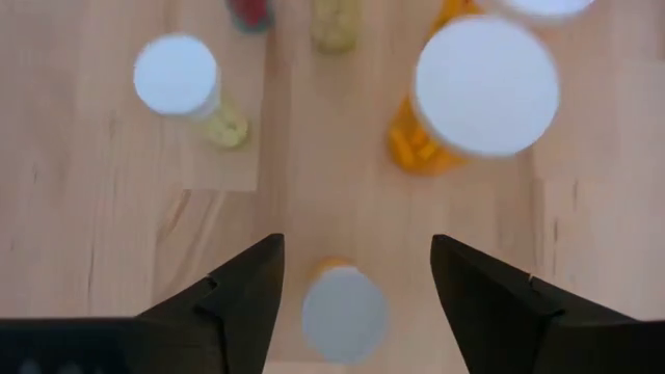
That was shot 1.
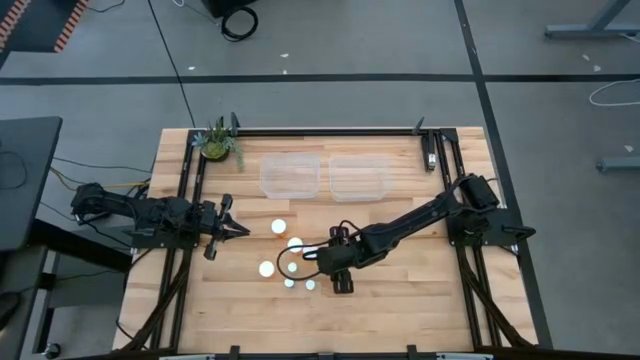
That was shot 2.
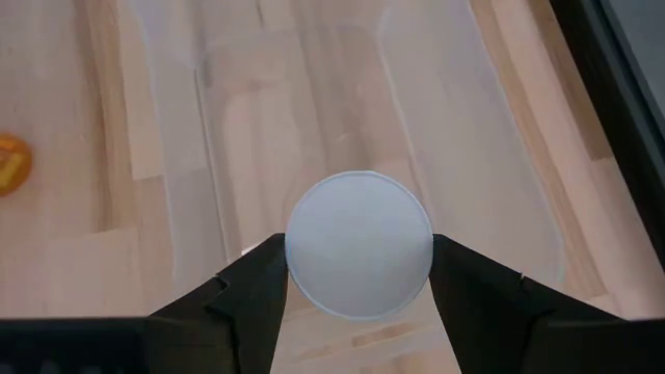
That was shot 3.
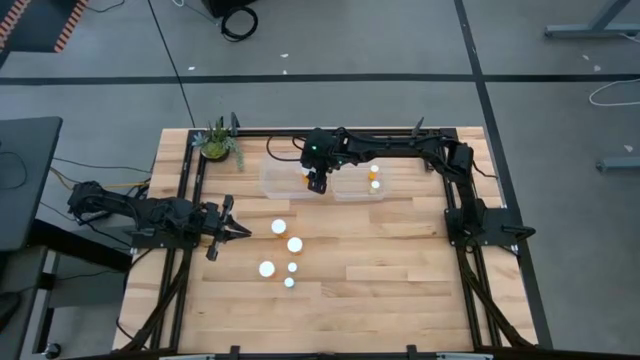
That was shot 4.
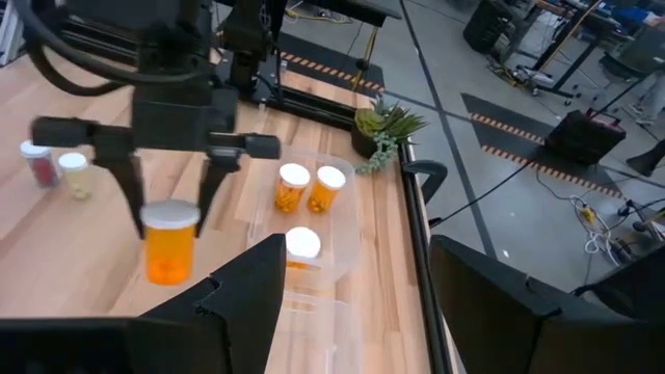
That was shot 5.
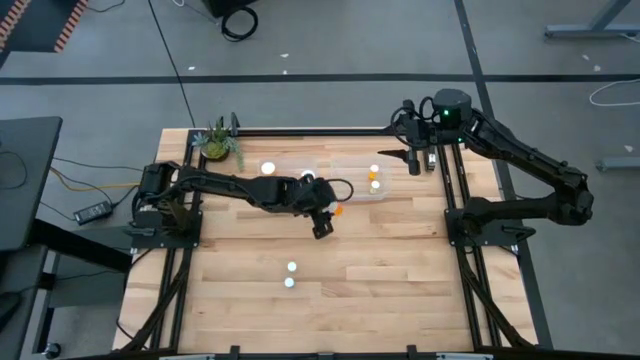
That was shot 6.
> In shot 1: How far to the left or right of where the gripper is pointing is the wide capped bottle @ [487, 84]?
Roughly 38 millimeters right.
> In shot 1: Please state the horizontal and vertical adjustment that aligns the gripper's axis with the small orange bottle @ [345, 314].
Translate 6 millimeters left and 16 millimeters down.
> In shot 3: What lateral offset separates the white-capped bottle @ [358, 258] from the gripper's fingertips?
That's 2 millimeters left.
